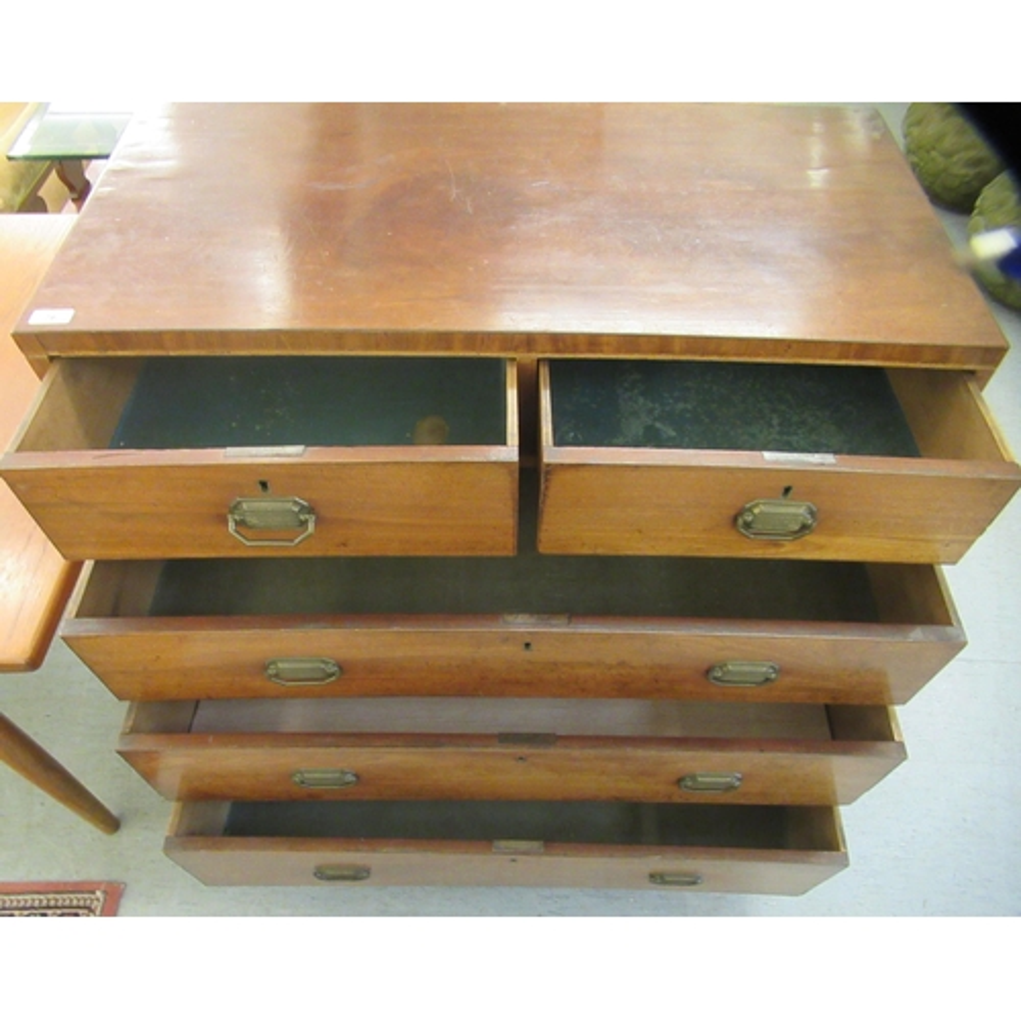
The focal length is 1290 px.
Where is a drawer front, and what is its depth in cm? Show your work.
Position in the image: (503, 644)
Opposite edges: (62, 631), (962, 644)
Apparent span = sqrt((962 - 62)^2 + (644 - 631)^2) = 900 px
Physical span ≈ 101.0 cm
Distance = focal length * physical span / apparent span = 1290 * 101.0 / 900 = 144.8 cm
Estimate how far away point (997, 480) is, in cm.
127.2
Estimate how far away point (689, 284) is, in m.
1.35
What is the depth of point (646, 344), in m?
1.31
